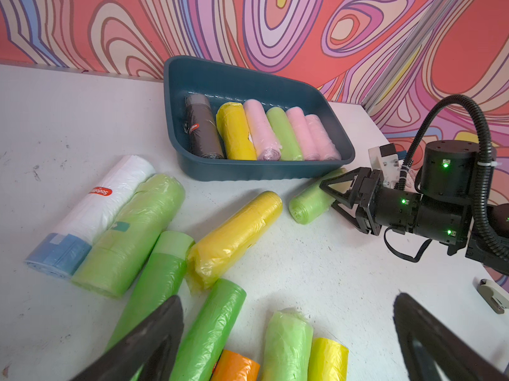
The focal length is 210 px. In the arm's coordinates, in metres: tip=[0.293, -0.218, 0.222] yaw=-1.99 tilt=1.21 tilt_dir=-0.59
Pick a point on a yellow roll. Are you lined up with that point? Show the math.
Yellow roll: pixel (328, 367)
Where the gripper would land, going straight down: (216, 349)
Offset right in the image ≈ 0.126 m
Offset up in the image ≈ -0.013 m
Image right, in the arm's axes = (cos(yaw), sin(yaw)) = (cos(-1.99), sin(-1.99)) = (-0.407, -0.913)
Image up, in the arm's axes = (-sin(yaw), cos(yaw)) = (0.913, -0.407)
Move = offset right × image right + offset up × image up = 0.126 × (-0.407, -0.913) + (-0.013) × (0.913, -0.407) = (-0.063, -0.110) m
Target = tip + move = (0.293, -0.218) + (-0.063, -0.110) = (0.230, -0.328) m
Distance to move = √((-0.063)² + (-0.110)²) = 0.127 m
Lined up (within 0.02 m)? 0.127 ≥ 0.02, so no
